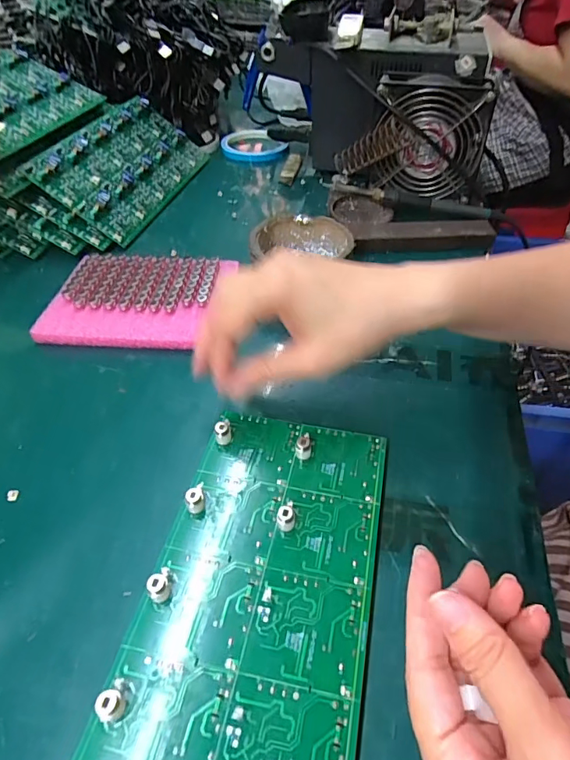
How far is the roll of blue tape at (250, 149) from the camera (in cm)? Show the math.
Endpoints: (220, 146), (288, 146)
True size ≈ 9.2 cm
Size in the image = 288 − 220 = 68 px
Focal length ≈ 460 px
Depth = focal length × true size ÷ size in the image = 460 × 9.2 ÷ 68 = 62.2 cm
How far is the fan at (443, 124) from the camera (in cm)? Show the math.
Endpoints: (436, 77), (436, 198)
True size ≈ 13.1 cm
Size in the image = 198 − 77 = 121 px
Depth = focal length × true size ÷ size in the image = 460 × 13.1 ÷ 121 = 49.8 cm
